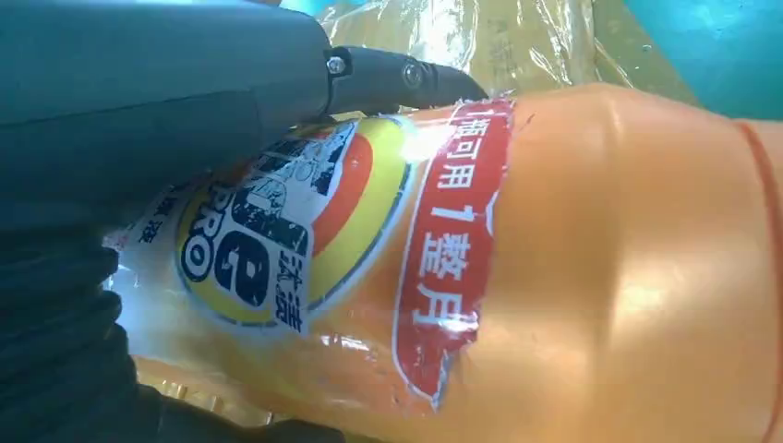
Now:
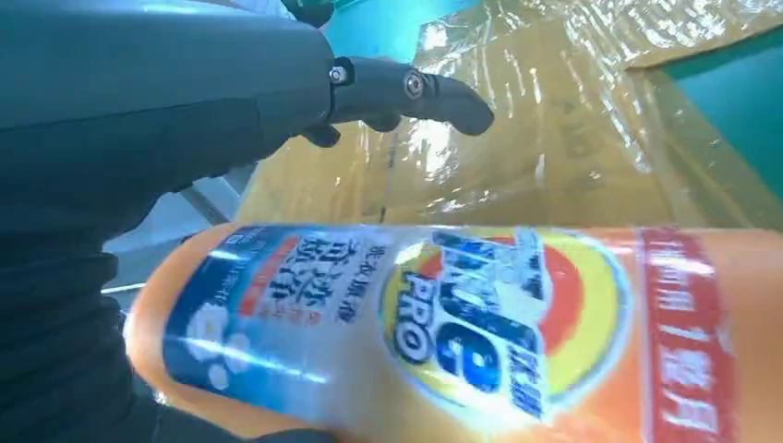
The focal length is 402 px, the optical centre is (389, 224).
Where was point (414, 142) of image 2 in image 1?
hidden
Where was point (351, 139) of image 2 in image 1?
hidden
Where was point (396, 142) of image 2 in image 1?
hidden
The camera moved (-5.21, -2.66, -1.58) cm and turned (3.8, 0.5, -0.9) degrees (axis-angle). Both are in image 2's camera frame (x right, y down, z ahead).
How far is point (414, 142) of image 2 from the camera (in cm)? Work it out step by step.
In image 1: hidden, so can't triangulate
Estimated depth: about 31.5 cm
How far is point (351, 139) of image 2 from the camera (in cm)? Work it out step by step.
In image 1: hidden, so can't triangulate
Estimated depth: about 35.9 cm
